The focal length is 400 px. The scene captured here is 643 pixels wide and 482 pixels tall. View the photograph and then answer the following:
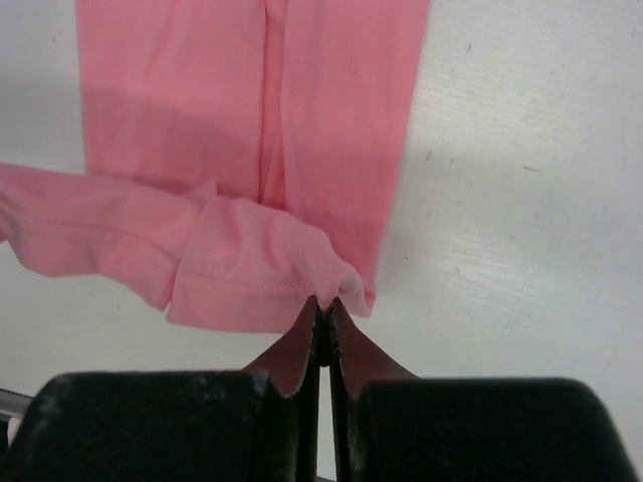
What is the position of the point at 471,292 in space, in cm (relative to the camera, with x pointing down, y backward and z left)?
(3.1, -26.5, -9.5)

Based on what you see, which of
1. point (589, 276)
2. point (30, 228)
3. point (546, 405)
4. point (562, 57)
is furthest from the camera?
point (589, 276)

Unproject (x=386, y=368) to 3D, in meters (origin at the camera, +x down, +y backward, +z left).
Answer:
(0.026, -0.084, -0.012)

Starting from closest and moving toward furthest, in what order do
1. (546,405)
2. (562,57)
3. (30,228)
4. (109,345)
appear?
(546,405), (30,228), (562,57), (109,345)

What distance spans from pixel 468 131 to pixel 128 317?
0.28m

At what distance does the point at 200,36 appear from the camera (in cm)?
23.6

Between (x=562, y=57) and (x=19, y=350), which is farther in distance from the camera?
(x=19, y=350)

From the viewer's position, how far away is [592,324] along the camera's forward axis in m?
0.26

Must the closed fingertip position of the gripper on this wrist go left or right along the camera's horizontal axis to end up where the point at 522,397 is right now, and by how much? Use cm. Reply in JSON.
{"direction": "right", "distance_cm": 1.8}

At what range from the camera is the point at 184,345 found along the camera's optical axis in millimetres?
303

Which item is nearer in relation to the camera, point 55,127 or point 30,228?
point 30,228

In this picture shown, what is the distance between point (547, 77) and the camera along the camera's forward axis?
228 millimetres

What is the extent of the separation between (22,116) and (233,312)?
0.756 feet

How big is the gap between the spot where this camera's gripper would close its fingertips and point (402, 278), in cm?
12.9

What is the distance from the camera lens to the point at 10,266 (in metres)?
0.30

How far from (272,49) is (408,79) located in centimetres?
8.2

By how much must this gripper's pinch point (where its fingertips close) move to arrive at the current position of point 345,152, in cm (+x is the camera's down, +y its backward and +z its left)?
(-7.7, -9.7, -1.1)

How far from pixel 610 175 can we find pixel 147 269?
26.7 centimetres

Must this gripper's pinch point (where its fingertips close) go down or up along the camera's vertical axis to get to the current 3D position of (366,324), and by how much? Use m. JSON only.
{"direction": "down", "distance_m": 0.037}

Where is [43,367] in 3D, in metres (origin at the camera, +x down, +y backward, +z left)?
(0.100, -0.325, 0.238)

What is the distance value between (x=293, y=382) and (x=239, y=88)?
0.21 m

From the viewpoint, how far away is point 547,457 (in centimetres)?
3.0

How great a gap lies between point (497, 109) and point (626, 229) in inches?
4.42

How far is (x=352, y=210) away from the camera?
0.26 meters

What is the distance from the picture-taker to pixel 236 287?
158mm

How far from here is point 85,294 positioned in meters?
0.30
